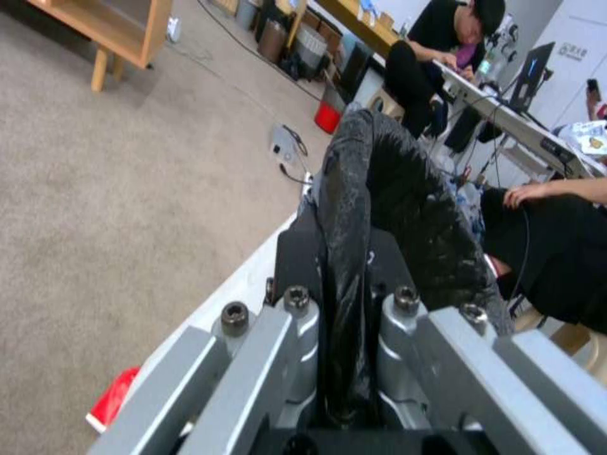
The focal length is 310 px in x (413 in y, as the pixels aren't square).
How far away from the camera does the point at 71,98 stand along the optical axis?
0.994m

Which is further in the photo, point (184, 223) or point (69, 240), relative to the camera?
point (184, 223)

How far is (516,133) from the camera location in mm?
1584

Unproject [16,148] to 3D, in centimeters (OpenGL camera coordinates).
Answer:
(-72.2, 14.5, -75.6)

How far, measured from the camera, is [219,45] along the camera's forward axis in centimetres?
234.6

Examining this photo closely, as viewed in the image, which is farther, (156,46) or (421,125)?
(421,125)

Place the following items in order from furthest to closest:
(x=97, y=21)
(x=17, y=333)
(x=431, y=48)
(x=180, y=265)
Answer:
(x=431, y=48), (x=97, y=21), (x=180, y=265), (x=17, y=333)

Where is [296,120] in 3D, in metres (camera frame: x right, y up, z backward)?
(-0.056, 0.569, -2.192)

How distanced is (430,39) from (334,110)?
0.735m

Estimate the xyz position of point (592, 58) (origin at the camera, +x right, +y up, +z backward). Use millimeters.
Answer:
(2747, 1206, -2929)

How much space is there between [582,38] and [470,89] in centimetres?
234.7

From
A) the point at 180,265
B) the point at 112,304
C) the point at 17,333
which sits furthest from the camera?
the point at 180,265

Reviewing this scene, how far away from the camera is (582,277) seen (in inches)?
40.92

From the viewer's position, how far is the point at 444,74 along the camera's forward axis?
1964 millimetres

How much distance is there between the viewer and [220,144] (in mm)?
1350

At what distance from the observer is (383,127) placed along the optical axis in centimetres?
18.2

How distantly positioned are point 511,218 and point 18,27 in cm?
193.4

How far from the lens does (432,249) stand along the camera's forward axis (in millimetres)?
237

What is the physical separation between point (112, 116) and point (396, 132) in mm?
1151

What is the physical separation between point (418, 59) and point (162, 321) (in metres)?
1.989

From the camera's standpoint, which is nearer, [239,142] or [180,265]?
[180,265]

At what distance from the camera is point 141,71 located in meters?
1.378

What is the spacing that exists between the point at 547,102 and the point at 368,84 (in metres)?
1.909
